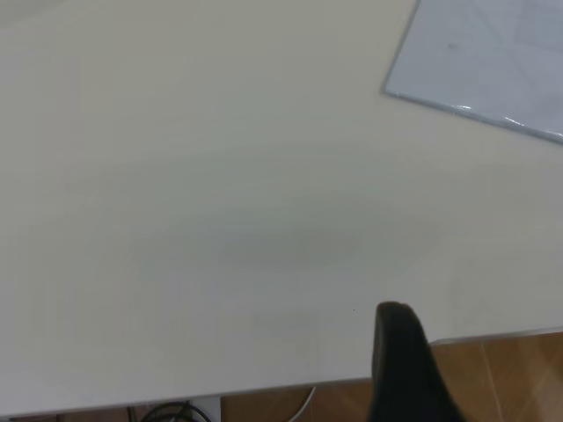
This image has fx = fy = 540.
Estimate the camera's range to the surface at (259, 40). -> Approximately 23.9 inches.
How far does the camera sit from the surface at (516, 229)? -> Approximately 19.7 inches.
State how much farther from the camera the surface at (236, 24) is than the surface at (189, 212). -> Approximately 3.9 inches.
How far away does the surface at (32, 297) sit from the point where this was shot? -> Approximately 19.2 inches.
Checking: how far is the surface at (516, 229) from the surface at (189, 212)? -> Approximately 12.1 inches.
Depth estimate for the surface at (209, 150), please. -> Approximately 21.6 inches.
